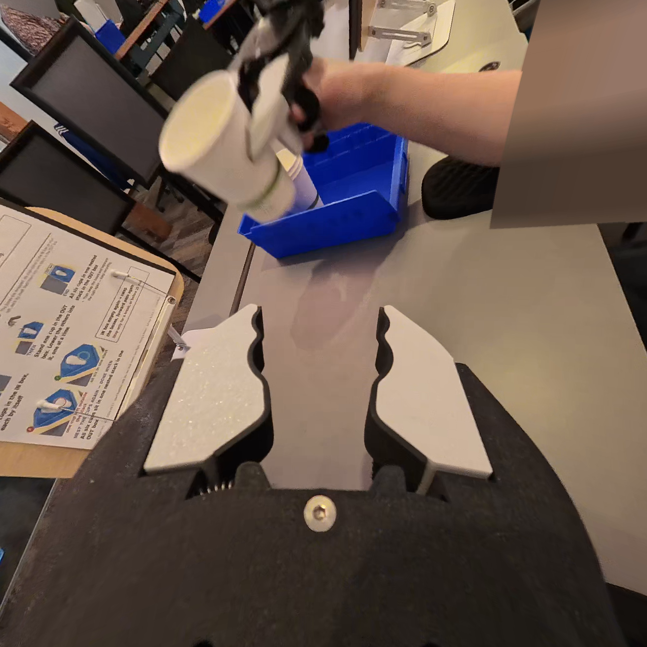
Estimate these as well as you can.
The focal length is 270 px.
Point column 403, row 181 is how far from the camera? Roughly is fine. ~18 in.
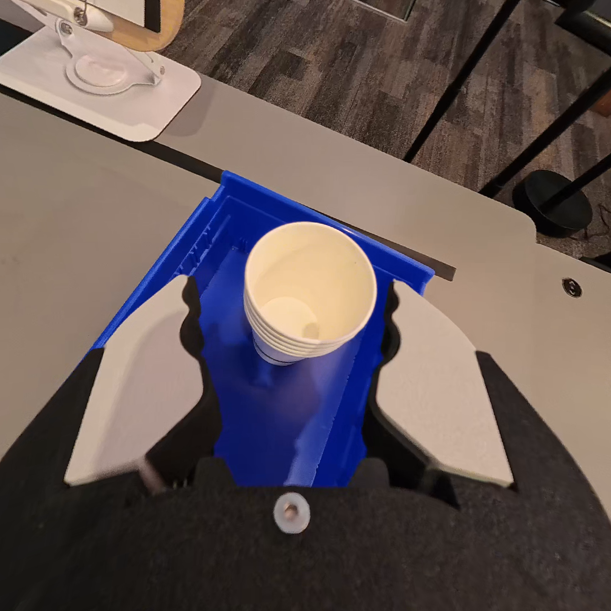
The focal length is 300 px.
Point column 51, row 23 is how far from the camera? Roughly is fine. ~15 in.
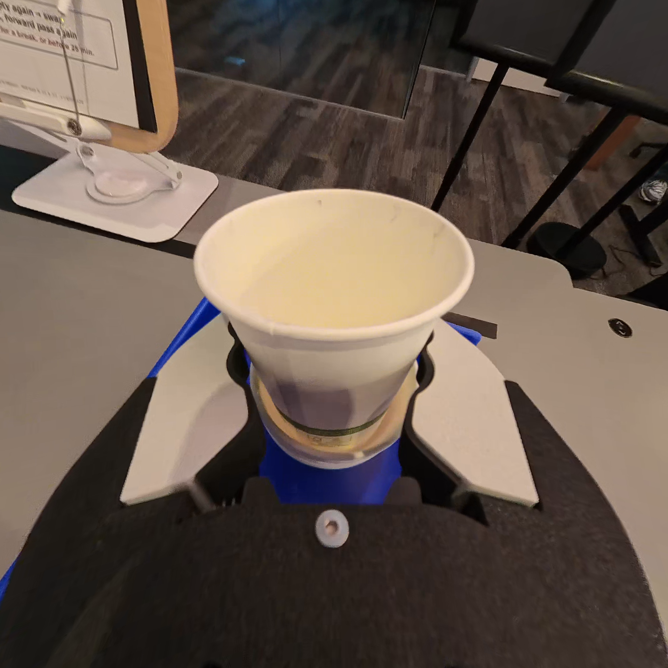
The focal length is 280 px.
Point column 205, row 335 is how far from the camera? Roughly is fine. ~4 in.
